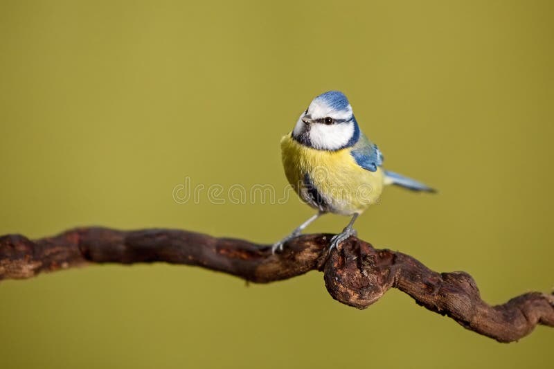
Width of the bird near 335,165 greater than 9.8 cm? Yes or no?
no
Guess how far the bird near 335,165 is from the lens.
about 39.6 cm
